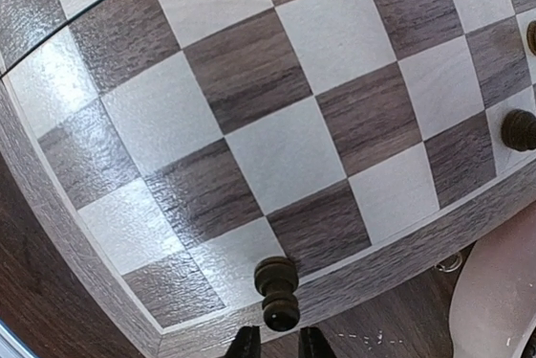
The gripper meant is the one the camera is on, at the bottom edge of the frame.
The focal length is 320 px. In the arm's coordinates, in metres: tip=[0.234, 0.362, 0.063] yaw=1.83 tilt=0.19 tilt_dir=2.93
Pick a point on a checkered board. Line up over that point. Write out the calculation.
Checkered board: at (302, 100)
Where the gripper would land: (279, 341)
Offset right in the image ≈ 0.011 m
Offset up in the image ≈ 0.072 m
Image right, in the arm's axes = (cos(yaw), sin(yaw)) = (cos(1.83), sin(1.83)) = (-0.256, 0.967)
Image up, in the arm's axes = (-sin(yaw), cos(yaw)) = (-0.967, -0.256)
Move = offset right · image right + offset up · image up = 0.011 · (-0.256, 0.967) + 0.072 · (-0.967, -0.256) = (-0.072, -0.008) m
Target = tip + move = (0.234, 0.362) + (-0.072, -0.008) = (0.162, 0.354) m
Distance to move = √((-0.072)² + (-0.008)²) = 0.072 m
Lined up to begin with (within 0.02 m)? 0.072 ≥ 0.02, so no
